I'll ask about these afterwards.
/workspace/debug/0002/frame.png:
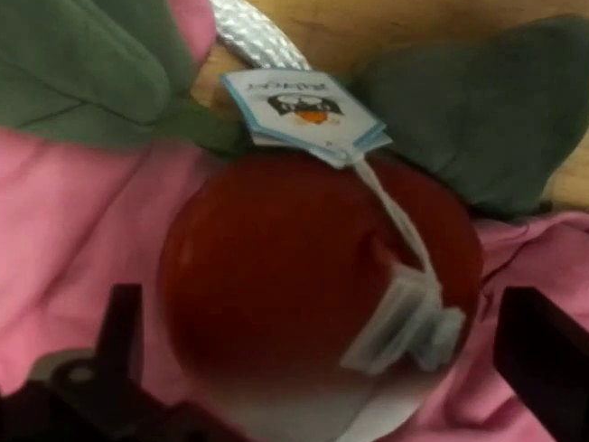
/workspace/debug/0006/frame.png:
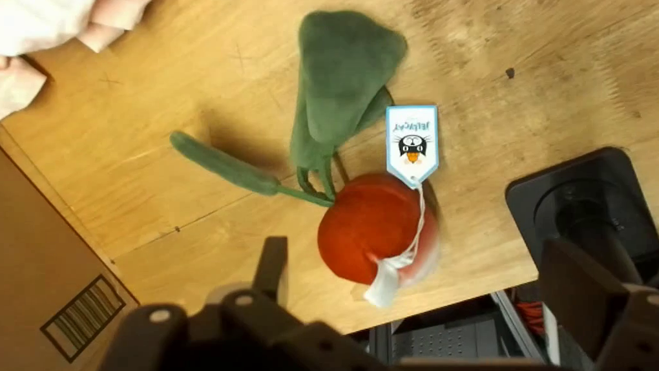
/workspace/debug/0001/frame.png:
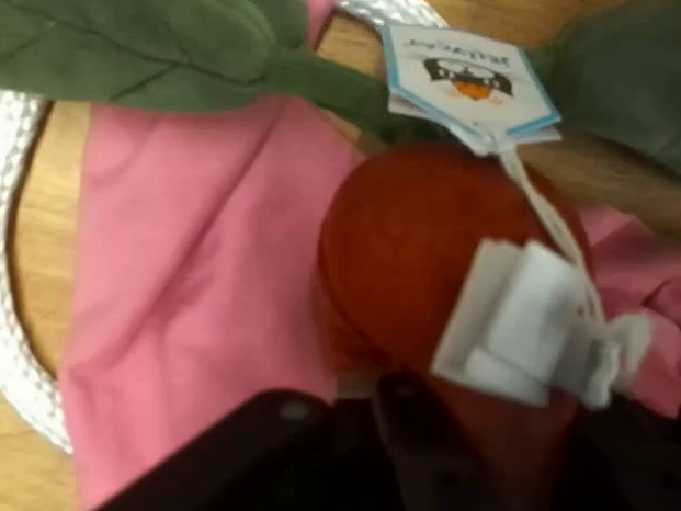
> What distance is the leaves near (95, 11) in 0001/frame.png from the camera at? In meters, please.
0.17 metres.
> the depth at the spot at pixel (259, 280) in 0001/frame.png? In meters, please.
0.22 metres.
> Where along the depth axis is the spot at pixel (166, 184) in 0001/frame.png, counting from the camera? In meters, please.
0.21 metres.
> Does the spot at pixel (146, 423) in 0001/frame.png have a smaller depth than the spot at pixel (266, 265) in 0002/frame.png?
No.
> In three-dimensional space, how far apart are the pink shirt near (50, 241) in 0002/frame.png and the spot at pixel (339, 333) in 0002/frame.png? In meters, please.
0.09 metres.
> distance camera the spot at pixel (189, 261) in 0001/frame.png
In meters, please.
0.22 metres.
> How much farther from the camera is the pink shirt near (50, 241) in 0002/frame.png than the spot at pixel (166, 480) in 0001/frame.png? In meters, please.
0.09 metres.
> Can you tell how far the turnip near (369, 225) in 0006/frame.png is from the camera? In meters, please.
0.29 metres.
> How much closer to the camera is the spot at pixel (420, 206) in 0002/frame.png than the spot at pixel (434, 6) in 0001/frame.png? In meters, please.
0.04 metres.
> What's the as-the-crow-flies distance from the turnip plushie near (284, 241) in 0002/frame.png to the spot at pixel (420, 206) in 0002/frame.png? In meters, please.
0.04 metres.
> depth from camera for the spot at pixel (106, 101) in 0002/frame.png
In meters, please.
0.17 metres.
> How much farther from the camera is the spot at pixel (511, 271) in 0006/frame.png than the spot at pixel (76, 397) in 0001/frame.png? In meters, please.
0.14 metres.
